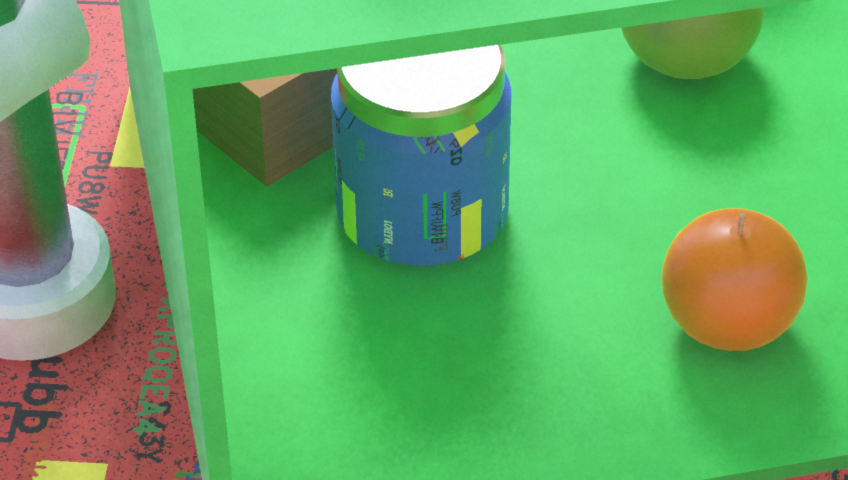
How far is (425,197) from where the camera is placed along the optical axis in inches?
41.35

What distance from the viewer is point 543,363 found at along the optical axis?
1046 mm

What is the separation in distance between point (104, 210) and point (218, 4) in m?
0.340

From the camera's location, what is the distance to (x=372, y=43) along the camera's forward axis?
2.598 feet

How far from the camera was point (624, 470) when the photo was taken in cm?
100.2

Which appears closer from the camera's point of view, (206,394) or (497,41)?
(497,41)

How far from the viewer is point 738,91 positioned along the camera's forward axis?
1173 mm

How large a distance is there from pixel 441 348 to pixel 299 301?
0.232 ft

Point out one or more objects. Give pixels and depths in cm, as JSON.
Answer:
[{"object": "jar", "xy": [423, 154], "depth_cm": 103.2}]

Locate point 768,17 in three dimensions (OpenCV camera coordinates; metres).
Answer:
(0.177, -0.114, 1.214)

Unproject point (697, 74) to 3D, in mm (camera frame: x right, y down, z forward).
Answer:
(134, -81, 1157)

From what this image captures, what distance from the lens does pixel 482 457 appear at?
1008mm

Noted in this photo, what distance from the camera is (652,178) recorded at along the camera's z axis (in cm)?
112.9

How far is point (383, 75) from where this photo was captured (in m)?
1.038

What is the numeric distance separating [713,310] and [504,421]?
10.2cm

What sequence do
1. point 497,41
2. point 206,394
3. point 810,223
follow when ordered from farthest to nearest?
point 810,223 → point 206,394 → point 497,41

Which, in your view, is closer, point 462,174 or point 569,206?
point 462,174

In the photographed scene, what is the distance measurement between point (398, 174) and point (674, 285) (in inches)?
5.14
